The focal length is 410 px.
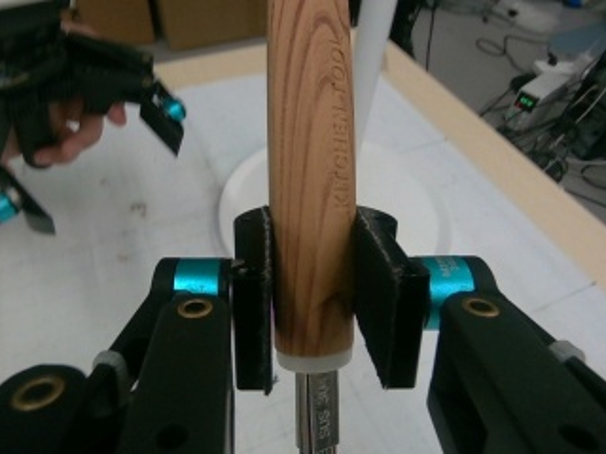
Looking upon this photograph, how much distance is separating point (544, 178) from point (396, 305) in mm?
464

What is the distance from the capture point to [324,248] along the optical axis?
86 millimetres

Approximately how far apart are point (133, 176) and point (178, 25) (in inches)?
60.24

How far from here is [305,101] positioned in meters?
0.085

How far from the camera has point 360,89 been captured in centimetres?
27.1

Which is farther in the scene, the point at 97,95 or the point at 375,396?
the point at 375,396

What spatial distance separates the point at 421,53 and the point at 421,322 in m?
2.105

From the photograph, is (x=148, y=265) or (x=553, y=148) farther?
(x=553, y=148)

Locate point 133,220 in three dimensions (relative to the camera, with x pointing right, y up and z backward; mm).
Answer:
(-154, 6, -362)

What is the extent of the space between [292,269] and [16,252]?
0.341m

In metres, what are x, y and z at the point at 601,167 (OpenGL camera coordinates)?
(1.034, 0.208, -1.516)

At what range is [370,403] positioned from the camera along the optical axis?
0.923 ft

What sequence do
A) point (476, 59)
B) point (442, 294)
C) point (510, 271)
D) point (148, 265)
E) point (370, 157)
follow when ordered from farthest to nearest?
point (476, 59)
point (370, 157)
point (510, 271)
point (148, 265)
point (442, 294)

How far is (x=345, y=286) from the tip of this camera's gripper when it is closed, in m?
0.027

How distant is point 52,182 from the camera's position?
1.252 ft

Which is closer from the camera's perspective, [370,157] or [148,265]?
[148,265]

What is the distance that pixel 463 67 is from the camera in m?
1.895

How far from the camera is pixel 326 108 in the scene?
0.086 metres

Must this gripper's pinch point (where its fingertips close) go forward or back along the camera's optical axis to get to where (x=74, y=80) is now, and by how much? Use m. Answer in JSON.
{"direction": "forward", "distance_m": 0.125}

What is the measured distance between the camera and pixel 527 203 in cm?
42.6

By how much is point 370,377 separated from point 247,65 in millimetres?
446

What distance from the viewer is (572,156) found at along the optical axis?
1.525m

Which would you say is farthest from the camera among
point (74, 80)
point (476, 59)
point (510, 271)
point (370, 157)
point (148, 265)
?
point (476, 59)

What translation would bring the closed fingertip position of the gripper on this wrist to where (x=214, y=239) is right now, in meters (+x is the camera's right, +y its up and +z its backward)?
(-0.077, -0.004, -0.244)

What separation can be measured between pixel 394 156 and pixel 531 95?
51.67 inches

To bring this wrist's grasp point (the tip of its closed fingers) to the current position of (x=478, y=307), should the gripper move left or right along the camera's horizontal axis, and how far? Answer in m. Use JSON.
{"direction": "right", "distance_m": 0.028}

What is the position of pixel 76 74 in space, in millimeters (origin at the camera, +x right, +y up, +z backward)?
(-138, 93, -239)
